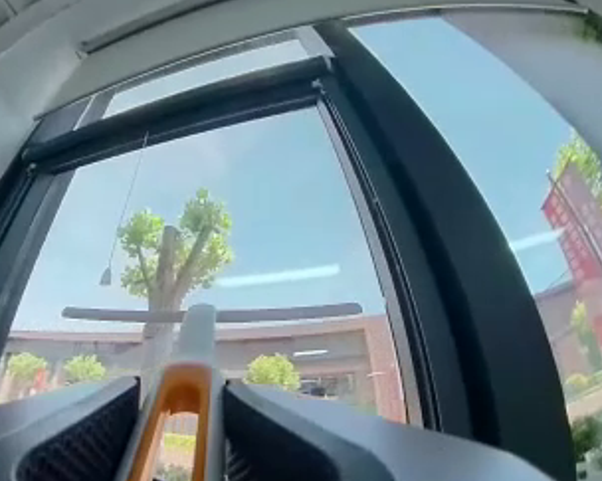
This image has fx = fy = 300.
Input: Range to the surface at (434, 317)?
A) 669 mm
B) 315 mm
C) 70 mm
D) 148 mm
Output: B
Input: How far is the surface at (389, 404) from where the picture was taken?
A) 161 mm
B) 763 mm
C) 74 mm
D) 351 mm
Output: D
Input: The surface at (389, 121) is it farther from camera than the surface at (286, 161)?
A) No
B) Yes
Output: A
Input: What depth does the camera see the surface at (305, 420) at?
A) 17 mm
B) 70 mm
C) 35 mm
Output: B
